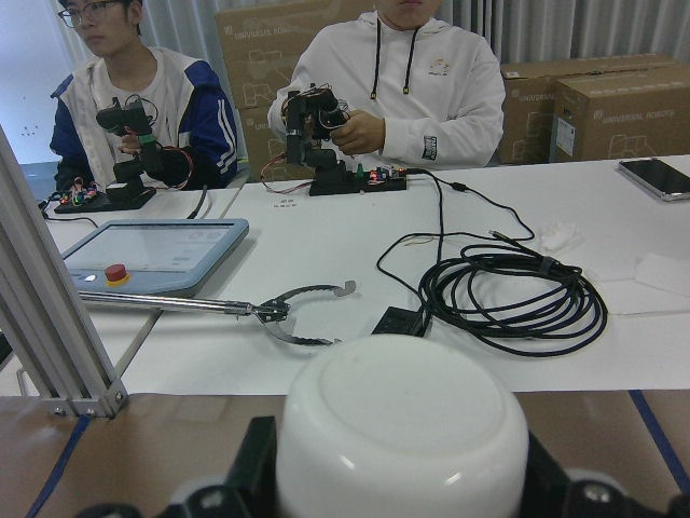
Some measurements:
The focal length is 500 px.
Roughly how far is the spot at (437, 399) from the spot at (168, 114) in the actual scene?
Options: 56in | 29in | 109in | 214in
=> 56in
Tell me whether the spot at (168, 114) is closer to the camera than the spot at (161, 302).
Options: Yes | No
=> No
What distance separates the spot at (437, 399) from the camera?
Options: 13in | 8in | 23in | 5in
=> 5in
